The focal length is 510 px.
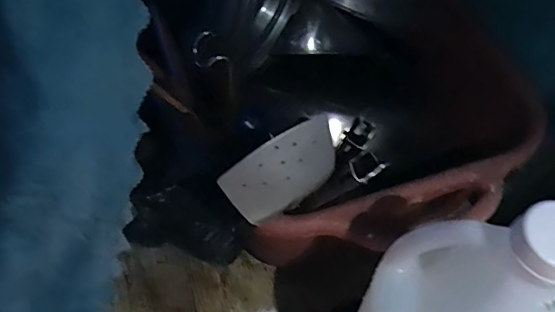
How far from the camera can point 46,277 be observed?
43.7 centimetres

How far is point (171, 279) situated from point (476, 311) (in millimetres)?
405

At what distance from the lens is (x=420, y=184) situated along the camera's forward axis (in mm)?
482

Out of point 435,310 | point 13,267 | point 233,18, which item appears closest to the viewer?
point 435,310

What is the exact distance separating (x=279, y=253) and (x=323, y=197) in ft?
0.53

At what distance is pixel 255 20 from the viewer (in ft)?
1.77

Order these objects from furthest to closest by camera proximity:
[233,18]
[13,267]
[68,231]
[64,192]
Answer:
[233,18] > [13,267] > [68,231] > [64,192]

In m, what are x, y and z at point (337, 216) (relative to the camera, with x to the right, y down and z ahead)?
(0.053, 0.055, 0.450)

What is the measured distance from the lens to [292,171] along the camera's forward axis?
0.34 m

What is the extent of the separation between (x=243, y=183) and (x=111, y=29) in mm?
120

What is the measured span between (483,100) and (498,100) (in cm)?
1.8

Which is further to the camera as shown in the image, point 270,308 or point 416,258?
point 270,308

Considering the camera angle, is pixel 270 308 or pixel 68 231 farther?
pixel 270 308

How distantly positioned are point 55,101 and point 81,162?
62mm

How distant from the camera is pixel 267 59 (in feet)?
1.85

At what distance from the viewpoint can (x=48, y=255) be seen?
42.0cm

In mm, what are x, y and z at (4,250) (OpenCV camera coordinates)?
(-227, 79, 423)

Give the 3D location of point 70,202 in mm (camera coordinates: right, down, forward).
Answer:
(-147, 33, 362)

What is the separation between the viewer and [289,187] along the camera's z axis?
0.35m

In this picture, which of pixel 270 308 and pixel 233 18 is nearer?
pixel 233 18

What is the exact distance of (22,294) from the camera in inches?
17.79

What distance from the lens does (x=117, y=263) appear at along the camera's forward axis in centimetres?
43.9

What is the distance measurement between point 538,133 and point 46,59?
0.46 metres
